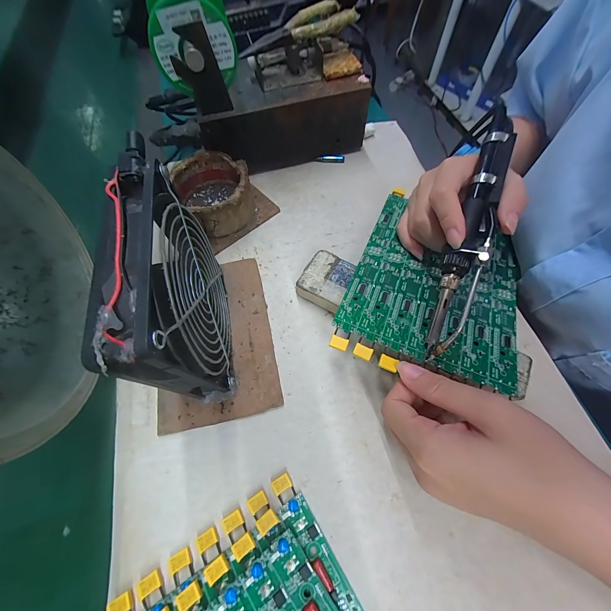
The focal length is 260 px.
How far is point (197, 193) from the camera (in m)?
0.25
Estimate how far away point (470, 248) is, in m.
0.18
